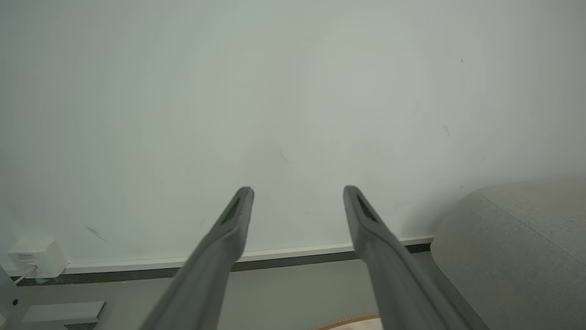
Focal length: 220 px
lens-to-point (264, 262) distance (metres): 0.684
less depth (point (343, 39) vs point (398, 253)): point (398, 253)
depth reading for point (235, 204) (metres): 0.093
